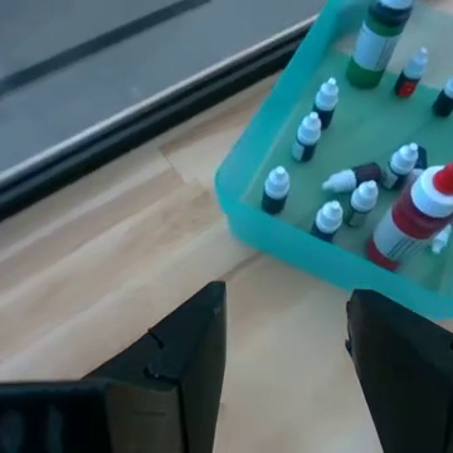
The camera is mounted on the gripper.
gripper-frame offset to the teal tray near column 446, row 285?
right 13.3 cm / down 8.7 cm / forward 17.7 cm

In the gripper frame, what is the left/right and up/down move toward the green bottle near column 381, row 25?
right 9.3 cm / up 10.0 cm

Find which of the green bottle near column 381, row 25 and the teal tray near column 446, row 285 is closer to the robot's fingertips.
teal tray

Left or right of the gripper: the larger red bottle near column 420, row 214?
right

